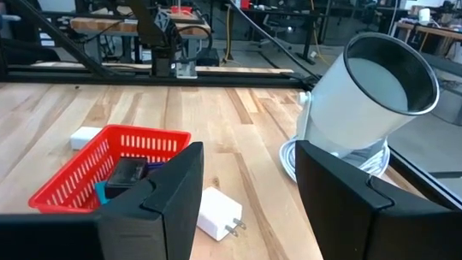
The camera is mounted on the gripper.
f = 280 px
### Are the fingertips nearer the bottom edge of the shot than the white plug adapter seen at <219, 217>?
No.

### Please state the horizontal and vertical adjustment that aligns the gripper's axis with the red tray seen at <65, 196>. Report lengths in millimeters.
Left by 175 mm, down by 125 mm.

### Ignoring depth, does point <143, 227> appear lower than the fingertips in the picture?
Yes.

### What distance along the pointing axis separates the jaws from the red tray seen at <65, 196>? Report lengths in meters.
0.133 m.

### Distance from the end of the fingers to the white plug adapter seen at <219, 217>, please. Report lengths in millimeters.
192 mm.

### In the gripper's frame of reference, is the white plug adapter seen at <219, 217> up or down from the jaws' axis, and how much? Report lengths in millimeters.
Down by 144 mm.

